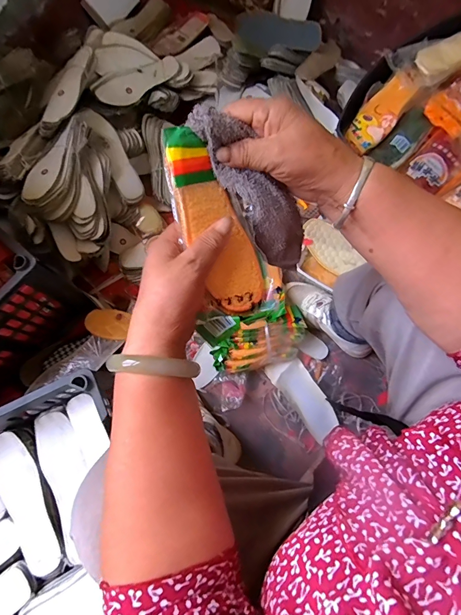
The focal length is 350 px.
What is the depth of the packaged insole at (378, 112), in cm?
62.3
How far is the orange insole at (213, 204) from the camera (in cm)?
30.1
